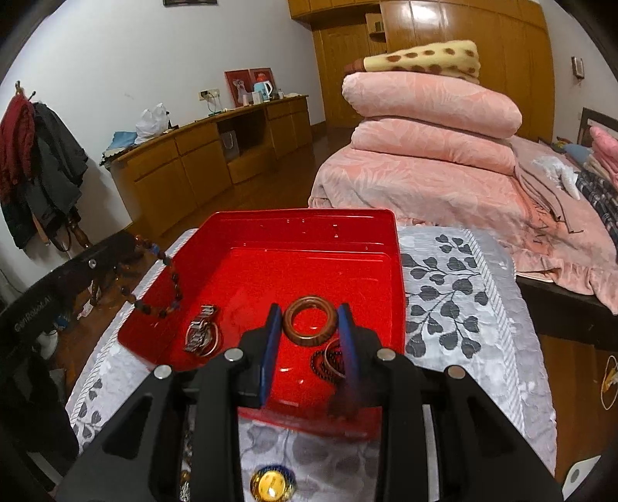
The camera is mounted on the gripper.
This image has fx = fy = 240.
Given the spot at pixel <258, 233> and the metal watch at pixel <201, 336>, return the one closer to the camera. metal watch at pixel <201, 336>
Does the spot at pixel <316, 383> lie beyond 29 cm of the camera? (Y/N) N
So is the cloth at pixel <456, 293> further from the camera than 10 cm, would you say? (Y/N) Y
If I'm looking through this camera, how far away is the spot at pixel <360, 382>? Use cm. 6.4
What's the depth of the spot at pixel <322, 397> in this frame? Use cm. 17.4
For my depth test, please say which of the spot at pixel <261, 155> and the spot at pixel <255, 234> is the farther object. spot at pixel <261, 155>
